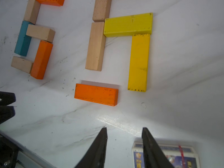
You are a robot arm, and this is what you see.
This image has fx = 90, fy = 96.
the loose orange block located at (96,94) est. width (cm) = 2.9
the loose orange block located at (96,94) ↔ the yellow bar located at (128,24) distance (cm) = 13.2
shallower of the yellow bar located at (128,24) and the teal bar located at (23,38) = yellow bar
